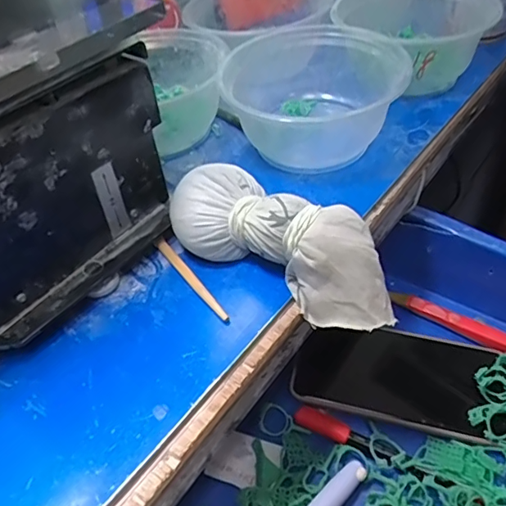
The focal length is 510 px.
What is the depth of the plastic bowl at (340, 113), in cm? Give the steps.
Edges: (219, 84), (409, 84)
Real span ~ 14.5 cm
Span in pixels = 409 - 219 = 190 px
Depth = focal length * real span / span in pixels = 510 * 14.5 / 190 = 38.9 cm
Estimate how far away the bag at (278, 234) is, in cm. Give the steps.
Edges: (176, 186), (396, 321)
Real span ~ 15.1 cm
Span in pixels = sqrt((396 - 176)**2 + (321 - 186)**2) = 258 px
Depth = focal length * real span / span in pixels = 510 * 15.1 / 258 = 29.8 cm
